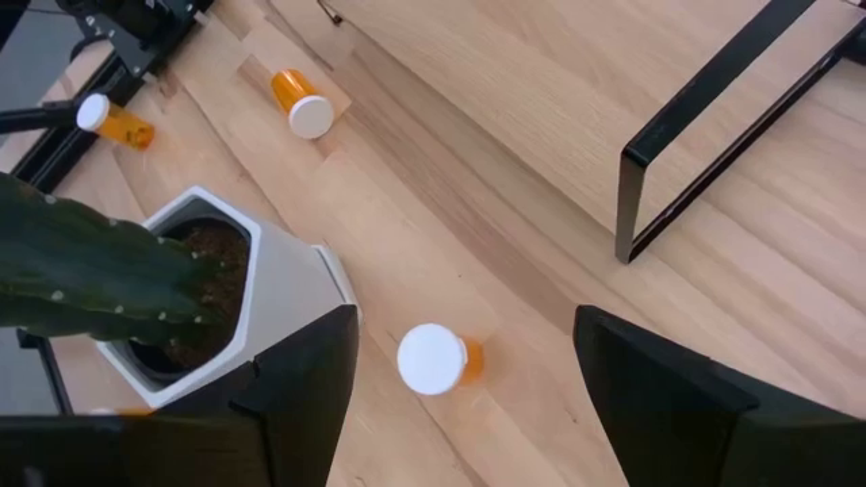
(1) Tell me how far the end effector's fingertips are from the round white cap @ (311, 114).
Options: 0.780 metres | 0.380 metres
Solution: 0.380 metres
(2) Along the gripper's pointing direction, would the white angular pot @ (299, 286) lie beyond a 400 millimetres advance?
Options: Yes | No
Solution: No
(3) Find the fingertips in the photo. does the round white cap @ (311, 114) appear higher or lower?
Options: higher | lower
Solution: higher
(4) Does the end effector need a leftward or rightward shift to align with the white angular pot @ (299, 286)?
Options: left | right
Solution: left
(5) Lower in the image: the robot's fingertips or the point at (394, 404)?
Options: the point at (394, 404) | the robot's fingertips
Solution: the point at (394, 404)
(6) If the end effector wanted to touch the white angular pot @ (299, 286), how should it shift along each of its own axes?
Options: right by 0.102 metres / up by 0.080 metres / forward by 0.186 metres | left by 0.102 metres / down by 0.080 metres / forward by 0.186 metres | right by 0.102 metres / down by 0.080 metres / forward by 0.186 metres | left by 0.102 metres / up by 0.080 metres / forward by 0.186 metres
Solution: left by 0.102 metres / down by 0.080 metres / forward by 0.186 metres
